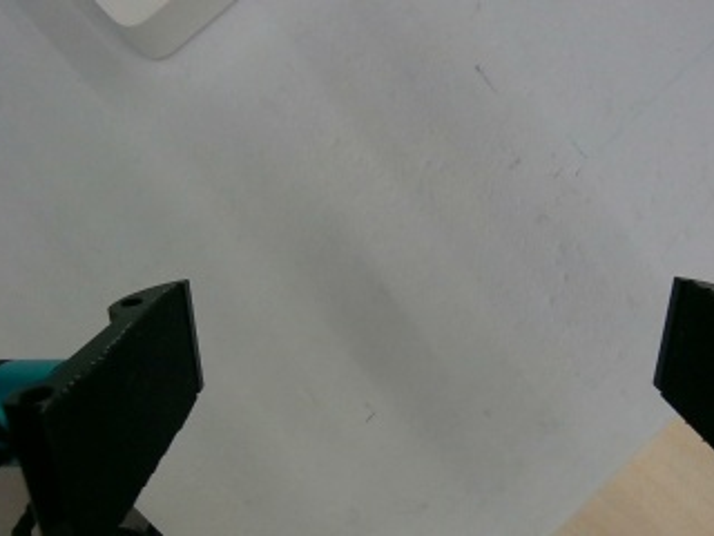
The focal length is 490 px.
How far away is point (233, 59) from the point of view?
0.20 m

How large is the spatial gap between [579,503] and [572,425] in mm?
38

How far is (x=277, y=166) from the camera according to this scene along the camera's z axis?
0.678ft

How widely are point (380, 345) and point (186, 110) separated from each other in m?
0.13

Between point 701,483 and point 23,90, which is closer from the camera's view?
point 23,90

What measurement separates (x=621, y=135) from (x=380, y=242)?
0.399 feet

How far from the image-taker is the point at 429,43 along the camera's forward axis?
20.9 cm

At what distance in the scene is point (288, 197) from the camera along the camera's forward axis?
20.7 cm

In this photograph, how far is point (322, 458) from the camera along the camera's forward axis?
0.698 ft

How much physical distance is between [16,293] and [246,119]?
11.8 cm

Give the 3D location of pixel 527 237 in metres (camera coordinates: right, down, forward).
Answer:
(0.077, -0.014, 0.215)

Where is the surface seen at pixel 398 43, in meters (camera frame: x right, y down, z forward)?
(0.018, -0.097, 0.208)

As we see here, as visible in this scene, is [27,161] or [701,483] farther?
[701,483]

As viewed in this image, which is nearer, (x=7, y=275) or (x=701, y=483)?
(x=7, y=275)

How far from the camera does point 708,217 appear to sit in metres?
0.22

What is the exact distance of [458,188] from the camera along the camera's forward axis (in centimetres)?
21.2

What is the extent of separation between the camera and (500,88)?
212mm

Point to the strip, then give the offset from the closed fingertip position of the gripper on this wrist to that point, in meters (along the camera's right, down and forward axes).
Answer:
(152, 23), offset (-0.087, -0.095, 0.065)
